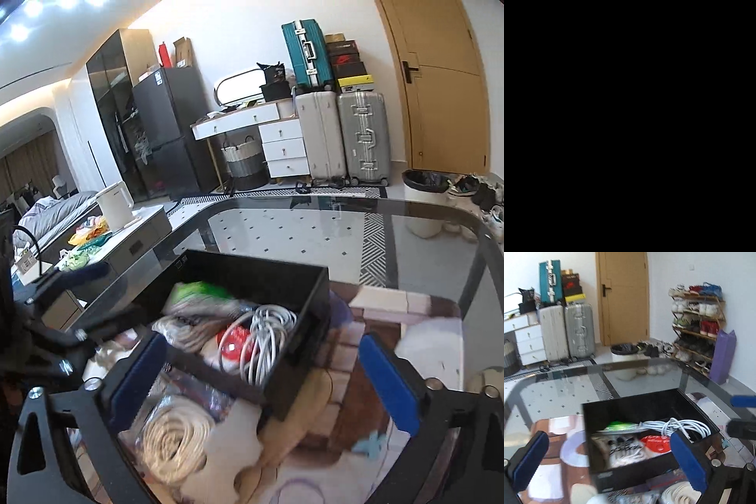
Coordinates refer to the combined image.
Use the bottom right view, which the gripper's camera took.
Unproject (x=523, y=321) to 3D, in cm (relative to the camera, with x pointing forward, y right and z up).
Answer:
(127.5, -122.1, 70.8)

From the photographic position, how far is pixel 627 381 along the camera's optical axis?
46.2cm

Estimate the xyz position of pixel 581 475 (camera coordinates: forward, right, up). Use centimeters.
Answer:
(16.9, -6.7, -14.3)

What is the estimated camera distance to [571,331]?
1608mm

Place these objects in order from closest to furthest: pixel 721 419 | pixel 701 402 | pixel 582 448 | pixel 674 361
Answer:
pixel 582 448 < pixel 721 419 < pixel 701 402 < pixel 674 361

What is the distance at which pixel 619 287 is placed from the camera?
2.046m

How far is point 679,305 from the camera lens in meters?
1.493

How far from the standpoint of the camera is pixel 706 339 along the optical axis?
1.535m

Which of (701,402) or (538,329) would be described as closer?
(701,402)

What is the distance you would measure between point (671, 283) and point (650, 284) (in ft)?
1.814

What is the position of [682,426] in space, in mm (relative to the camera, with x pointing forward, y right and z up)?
(202, 81, -71)

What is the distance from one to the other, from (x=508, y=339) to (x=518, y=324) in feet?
1.597

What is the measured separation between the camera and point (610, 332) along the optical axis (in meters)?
2.347

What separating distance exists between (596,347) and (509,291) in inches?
67.67

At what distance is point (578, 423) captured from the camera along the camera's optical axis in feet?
0.884

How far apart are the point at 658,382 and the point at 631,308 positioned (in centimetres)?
221.2

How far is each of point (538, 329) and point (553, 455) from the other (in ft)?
5.649

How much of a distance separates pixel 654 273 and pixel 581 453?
2688mm

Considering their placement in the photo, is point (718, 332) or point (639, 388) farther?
point (718, 332)

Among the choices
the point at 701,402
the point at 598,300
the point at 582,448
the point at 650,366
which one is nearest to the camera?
the point at 582,448

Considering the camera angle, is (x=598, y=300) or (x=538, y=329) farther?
(x=598, y=300)

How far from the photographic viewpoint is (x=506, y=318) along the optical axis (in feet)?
3.876

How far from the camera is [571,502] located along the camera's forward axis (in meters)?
0.128
